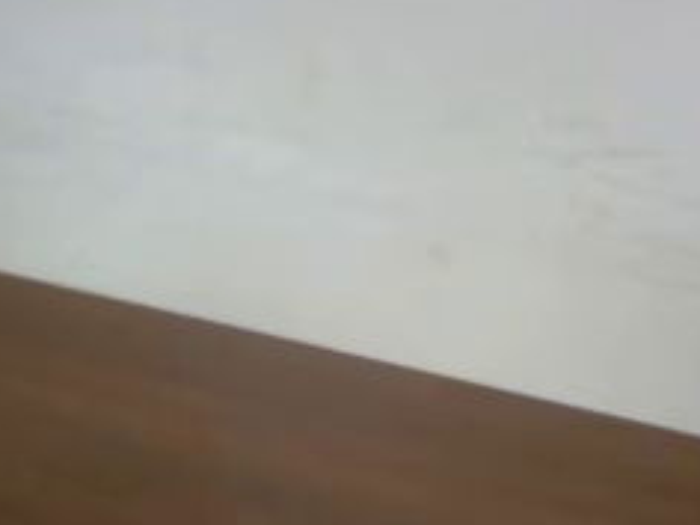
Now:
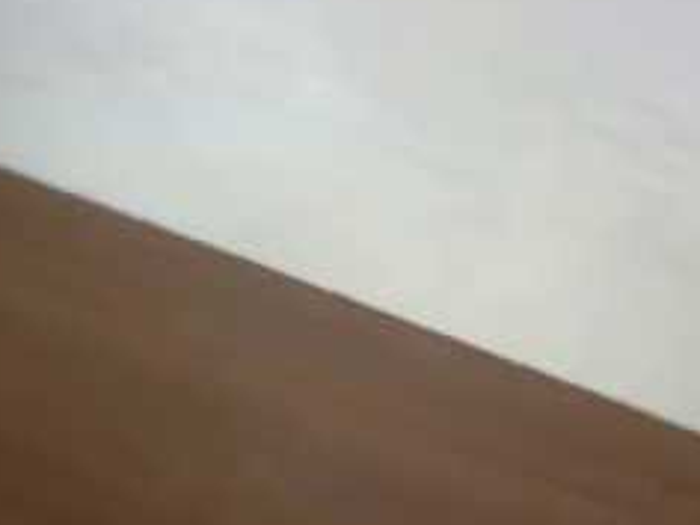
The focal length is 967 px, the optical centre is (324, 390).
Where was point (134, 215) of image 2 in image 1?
[101, 293]
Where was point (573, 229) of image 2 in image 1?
[531, 252]
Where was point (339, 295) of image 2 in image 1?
[312, 345]
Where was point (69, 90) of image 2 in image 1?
[21, 181]
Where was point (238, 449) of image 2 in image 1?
[230, 514]
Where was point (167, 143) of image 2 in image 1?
[124, 220]
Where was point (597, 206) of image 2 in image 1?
[551, 226]
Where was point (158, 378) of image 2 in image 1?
[142, 453]
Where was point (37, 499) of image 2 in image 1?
out of view
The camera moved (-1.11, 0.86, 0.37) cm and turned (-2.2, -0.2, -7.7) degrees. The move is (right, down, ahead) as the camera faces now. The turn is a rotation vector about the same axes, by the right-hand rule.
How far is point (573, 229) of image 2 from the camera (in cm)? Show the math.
Same point in image 1: (531, 252)
Lens distortion: small
Without the rotation = (531, 252) rotated by (2.2, 0.2, 7.7) degrees = (555, 243)
Shift in x = 555 - 573 = -18 px
Pixels from centre = 555 - 324 = 231 px
Depth = (focal length * move right - pixels from centre * move ahead) / shift = (967 * (-1.11) - 231 * 0.37) / (-18) = (-1073.37 - 85.47) / (-18) = -1158.84 / (-18) = 64.4 cm
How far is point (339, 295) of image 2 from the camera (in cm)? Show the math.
Same point in image 1: (312, 345)
Lens distortion: small
Without the rotation = (312, 345) rotated by (2.2, 0.2, 7.7) degrees = (324, 307)
Shift in x = 324 - 339 = -15 px
Pixels from centre = 324 - 324 = 0 px
Depth = (focal length * move right - pixels from centre * move ahead) / shift = (967 * (-1.11) - 0 * 0.37) / (-15) = (-1073.37 - 0) / (-15) = -1073.37 / (-15) = 71.6 cm
